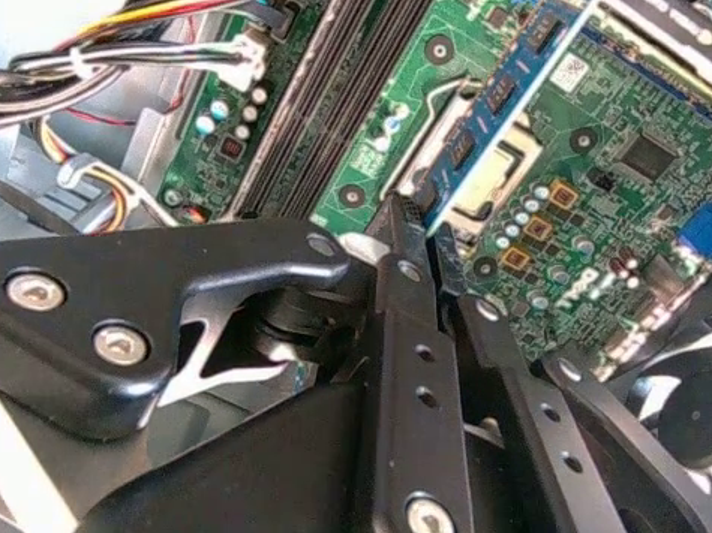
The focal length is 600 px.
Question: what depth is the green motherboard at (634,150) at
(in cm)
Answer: 26

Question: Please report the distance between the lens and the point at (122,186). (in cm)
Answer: 26

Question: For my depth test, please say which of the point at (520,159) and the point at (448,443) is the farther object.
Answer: point at (520,159)

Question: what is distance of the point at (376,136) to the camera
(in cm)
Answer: 26

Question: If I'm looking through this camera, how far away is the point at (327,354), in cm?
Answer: 12

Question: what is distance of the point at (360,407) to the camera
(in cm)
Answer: 9

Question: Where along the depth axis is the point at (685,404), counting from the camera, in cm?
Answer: 22

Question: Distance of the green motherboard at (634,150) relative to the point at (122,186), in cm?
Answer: 23

